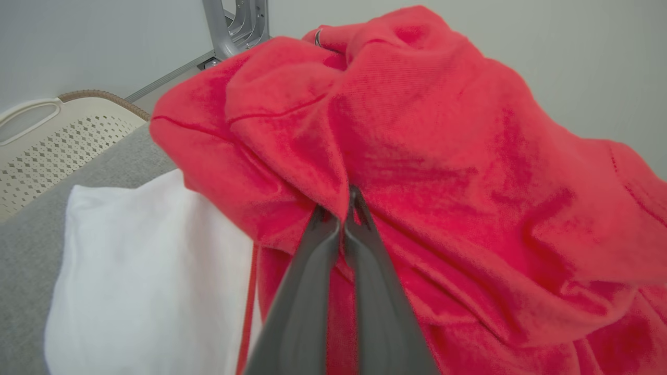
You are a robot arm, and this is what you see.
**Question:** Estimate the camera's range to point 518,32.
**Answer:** 31.9 cm

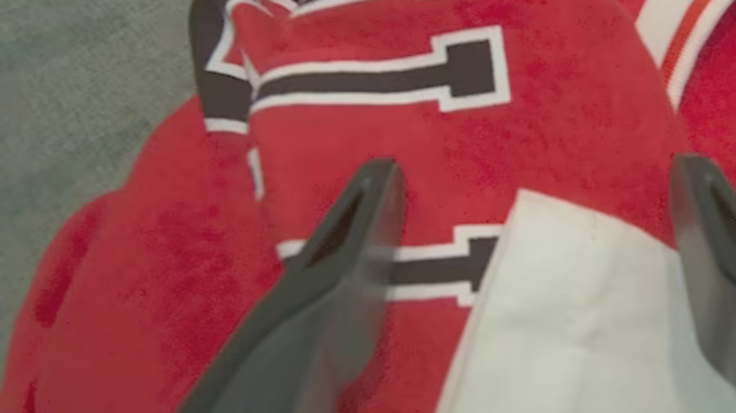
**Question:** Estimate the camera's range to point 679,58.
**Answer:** 12.2 cm

